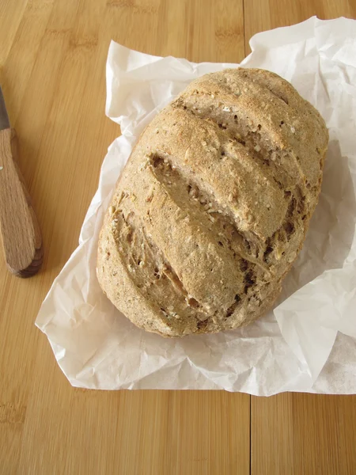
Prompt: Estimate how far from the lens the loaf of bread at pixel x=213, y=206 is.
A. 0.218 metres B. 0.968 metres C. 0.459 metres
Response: C.

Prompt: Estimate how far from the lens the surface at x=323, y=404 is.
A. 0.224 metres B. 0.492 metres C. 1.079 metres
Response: B.

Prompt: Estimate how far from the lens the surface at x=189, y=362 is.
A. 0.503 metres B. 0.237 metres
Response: A.

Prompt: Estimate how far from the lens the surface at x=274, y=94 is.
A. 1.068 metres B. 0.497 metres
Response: B.

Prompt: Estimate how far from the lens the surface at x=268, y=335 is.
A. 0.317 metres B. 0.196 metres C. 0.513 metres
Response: C.

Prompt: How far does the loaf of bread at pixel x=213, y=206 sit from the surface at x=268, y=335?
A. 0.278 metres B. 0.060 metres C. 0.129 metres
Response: C.

